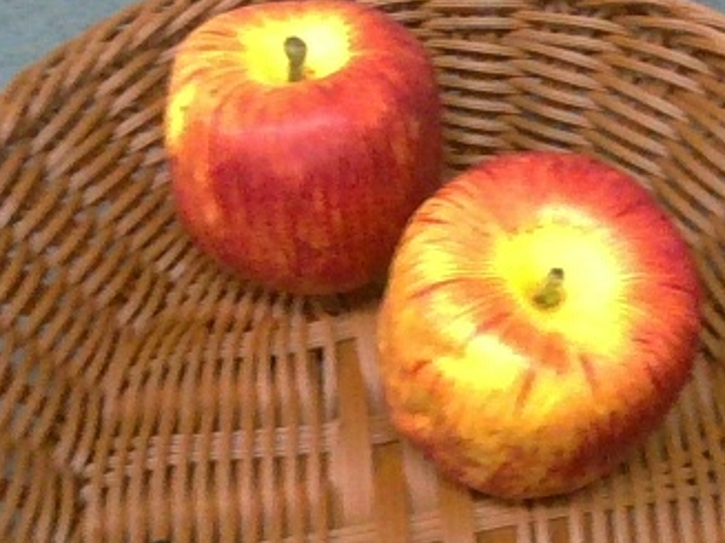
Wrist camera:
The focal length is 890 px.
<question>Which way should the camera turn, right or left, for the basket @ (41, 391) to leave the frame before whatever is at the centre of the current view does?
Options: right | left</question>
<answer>right</answer>
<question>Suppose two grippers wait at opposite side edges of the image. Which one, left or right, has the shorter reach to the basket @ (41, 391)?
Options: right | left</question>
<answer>left</answer>
